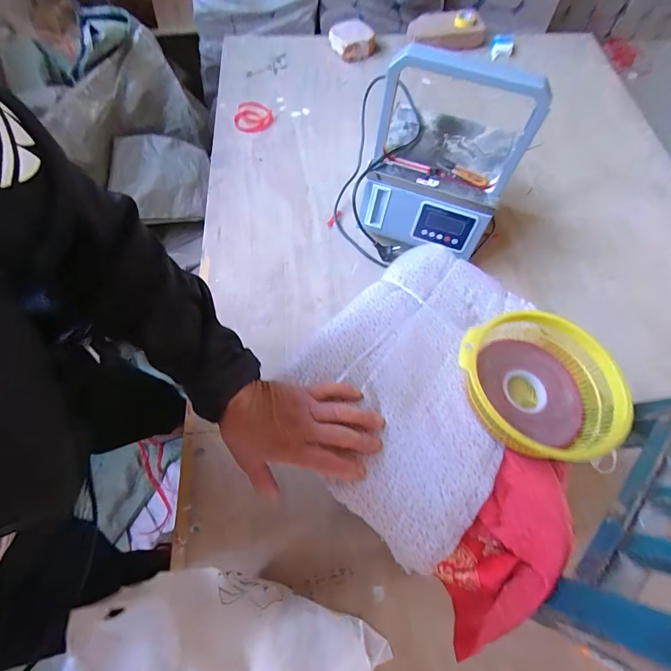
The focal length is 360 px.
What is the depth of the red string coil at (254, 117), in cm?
96.3
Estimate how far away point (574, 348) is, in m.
0.34
